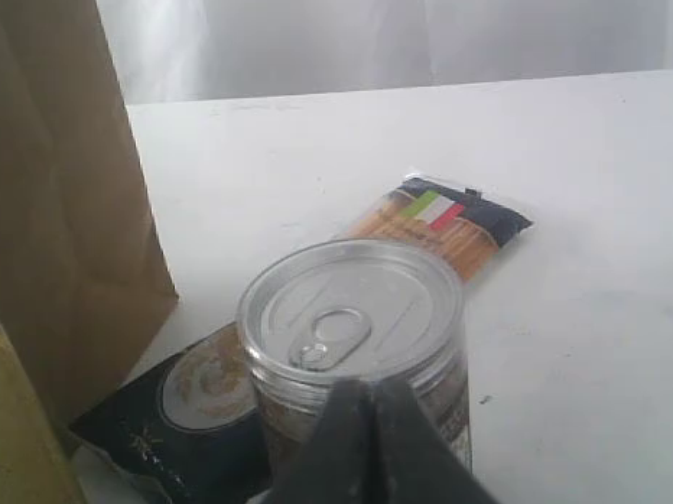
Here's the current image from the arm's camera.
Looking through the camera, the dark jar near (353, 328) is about 23.0 cm away.
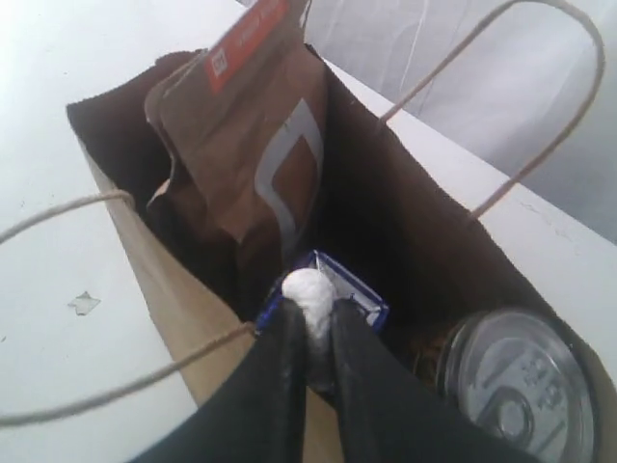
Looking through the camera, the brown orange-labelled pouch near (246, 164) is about 20.8 cm away.
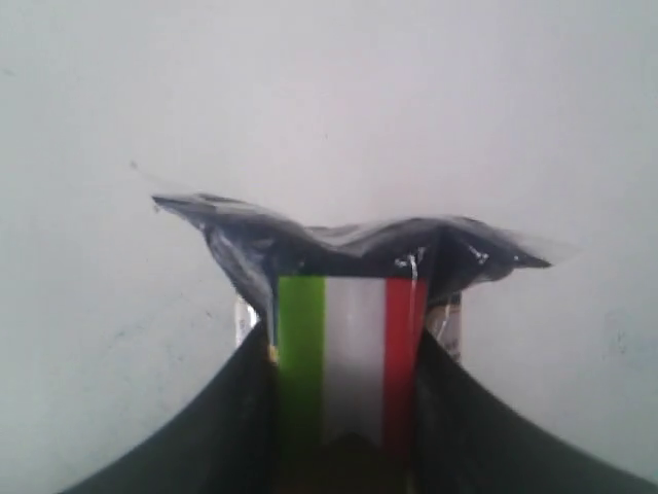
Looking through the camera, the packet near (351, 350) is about 10.6 cm away.
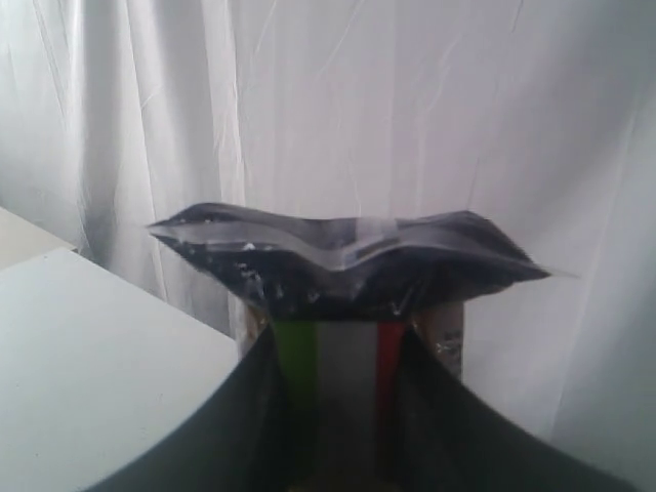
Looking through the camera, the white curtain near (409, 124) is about 62.1 cm away.
